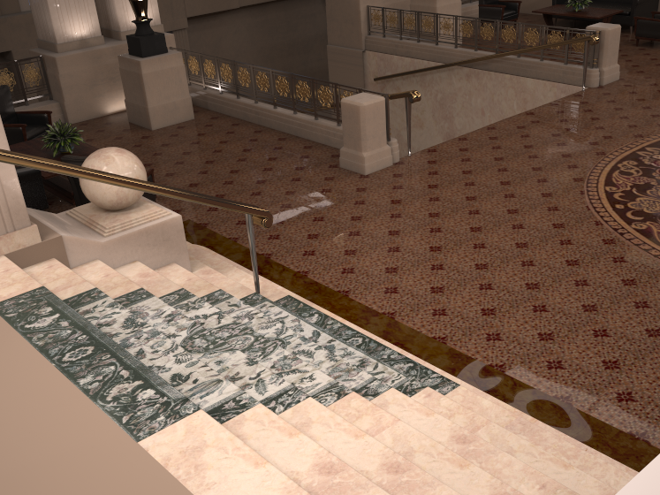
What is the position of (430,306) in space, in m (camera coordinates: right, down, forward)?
(0.81, 0.47, 6.19)

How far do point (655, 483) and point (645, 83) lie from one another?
983 cm

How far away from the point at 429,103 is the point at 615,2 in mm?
4698

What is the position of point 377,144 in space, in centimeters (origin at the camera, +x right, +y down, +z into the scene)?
(55, -117, 902)

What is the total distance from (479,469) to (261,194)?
18.1ft

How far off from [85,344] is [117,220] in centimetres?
199

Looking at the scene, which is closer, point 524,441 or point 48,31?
point 524,441

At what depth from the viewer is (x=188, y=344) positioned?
4.60 metres

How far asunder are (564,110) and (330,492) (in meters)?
8.67

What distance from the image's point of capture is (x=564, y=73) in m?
12.0

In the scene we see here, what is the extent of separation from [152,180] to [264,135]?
2.79 meters

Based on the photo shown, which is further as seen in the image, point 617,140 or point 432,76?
point 432,76

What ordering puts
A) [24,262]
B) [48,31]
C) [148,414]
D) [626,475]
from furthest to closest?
1. [48,31]
2. [24,262]
3. [626,475]
4. [148,414]

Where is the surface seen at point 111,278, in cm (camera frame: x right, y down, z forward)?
(-152, 22, 546)

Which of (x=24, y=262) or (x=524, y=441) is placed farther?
(x=24, y=262)

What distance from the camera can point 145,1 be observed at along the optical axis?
10905 mm

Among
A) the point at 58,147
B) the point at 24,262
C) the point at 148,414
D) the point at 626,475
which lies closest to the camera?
the point at 148,414

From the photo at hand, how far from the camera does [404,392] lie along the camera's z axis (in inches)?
184

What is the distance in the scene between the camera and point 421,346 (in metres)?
5.67

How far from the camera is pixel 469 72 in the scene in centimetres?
1334

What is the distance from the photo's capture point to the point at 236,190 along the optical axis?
8.85 m

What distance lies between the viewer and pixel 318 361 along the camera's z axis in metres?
4.79

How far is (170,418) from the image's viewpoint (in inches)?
139
